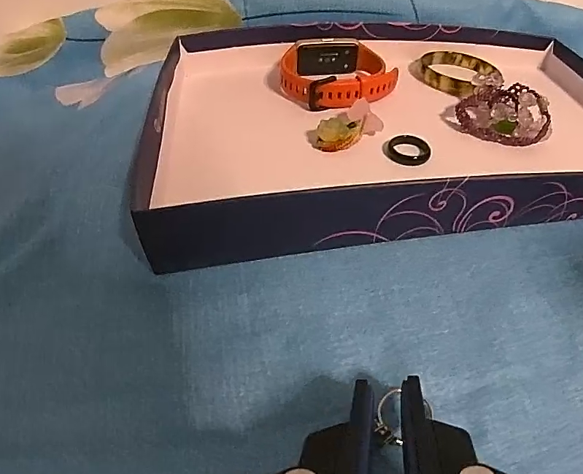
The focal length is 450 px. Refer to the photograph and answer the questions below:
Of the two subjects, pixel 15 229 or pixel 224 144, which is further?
pixel 224 144

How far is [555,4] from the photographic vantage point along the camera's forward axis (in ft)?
1.176

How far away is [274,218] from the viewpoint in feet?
0.524

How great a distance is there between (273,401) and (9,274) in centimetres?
13.1

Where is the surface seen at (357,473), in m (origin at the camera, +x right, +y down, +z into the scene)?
(0.012, 0.046, 0.079)

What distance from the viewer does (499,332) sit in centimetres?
14.5

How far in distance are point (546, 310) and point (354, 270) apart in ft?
0.252

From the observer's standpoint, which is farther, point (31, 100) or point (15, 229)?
point (31, 100)

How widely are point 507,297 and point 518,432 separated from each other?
55 millimetres

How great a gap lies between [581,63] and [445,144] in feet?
0.551

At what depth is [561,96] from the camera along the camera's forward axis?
0.284m

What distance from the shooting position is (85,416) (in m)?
0.128

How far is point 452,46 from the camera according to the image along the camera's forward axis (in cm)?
30.3

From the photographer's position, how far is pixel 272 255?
0.173 metres

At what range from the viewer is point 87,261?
17.5cm

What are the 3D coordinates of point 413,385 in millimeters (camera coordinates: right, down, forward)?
(31, 38, 108)

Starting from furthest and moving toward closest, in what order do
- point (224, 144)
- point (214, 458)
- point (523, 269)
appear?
point (224, 144) > point (523, 269) > point (214, 458)

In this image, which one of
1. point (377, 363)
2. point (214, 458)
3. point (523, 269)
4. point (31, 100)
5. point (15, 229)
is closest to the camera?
point (214, 458)

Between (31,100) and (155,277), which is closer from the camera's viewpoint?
(155,277)

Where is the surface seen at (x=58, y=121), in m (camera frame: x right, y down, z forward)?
(-0.159, -0.078, 0.265)

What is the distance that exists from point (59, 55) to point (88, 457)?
339mm

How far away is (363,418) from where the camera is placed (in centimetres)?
9.9

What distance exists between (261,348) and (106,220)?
98 mm
